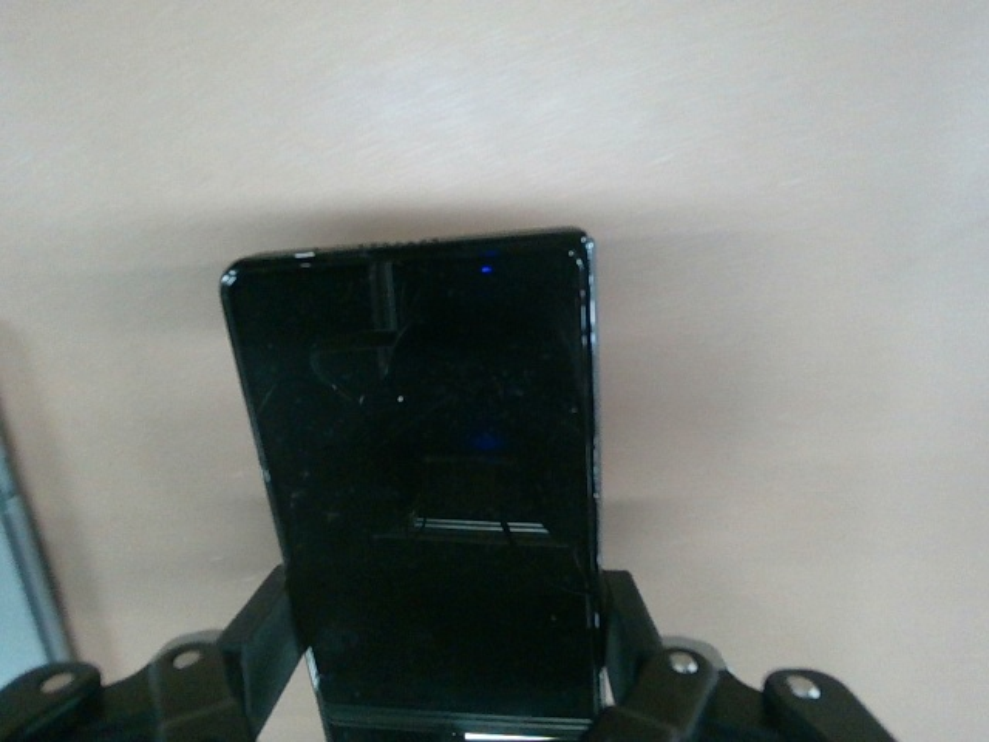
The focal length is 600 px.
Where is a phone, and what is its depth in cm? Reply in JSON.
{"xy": [418, 377], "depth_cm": 11.7}
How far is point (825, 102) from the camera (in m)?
0.152
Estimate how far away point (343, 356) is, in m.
0.116
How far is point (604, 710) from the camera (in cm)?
9.1
